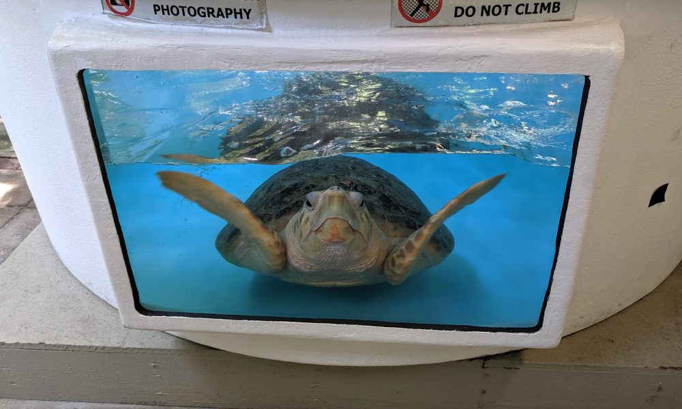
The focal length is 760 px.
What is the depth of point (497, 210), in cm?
197.2
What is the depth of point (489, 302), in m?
2.069
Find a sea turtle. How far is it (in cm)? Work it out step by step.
Pixel: (330, 221)
Edge pixels: (164, 183), (447, 230)
Apparent span = √((447 − 164)² + (230 − 183)²) = 287 px
Physical span ≈ 78.0 cm
Depth = focal length × physical span / apparent span = 760 × 78.0 / 287 = 206.6 cm
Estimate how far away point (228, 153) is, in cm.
204.1
